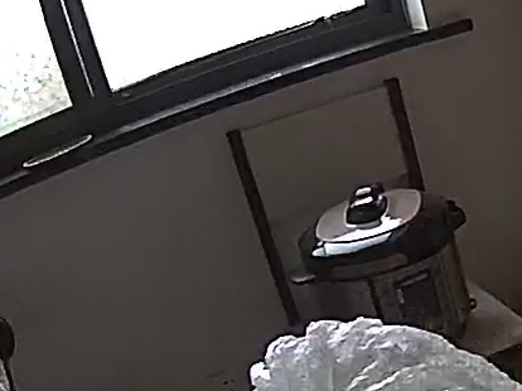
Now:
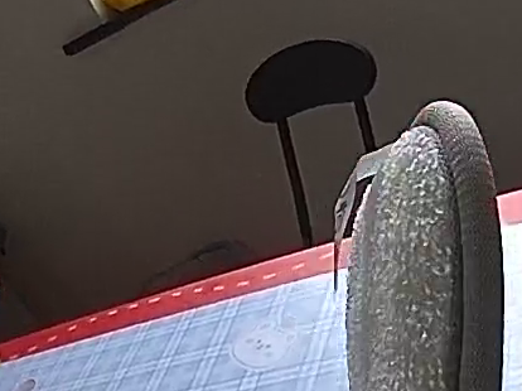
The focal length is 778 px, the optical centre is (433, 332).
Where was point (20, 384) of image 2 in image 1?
out of view
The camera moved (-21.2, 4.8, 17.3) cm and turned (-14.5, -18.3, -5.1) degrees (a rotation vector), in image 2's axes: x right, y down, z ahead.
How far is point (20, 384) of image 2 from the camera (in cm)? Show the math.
In image 1: out of view, so can't triangulate
Depth by eye: about 70.1 cm
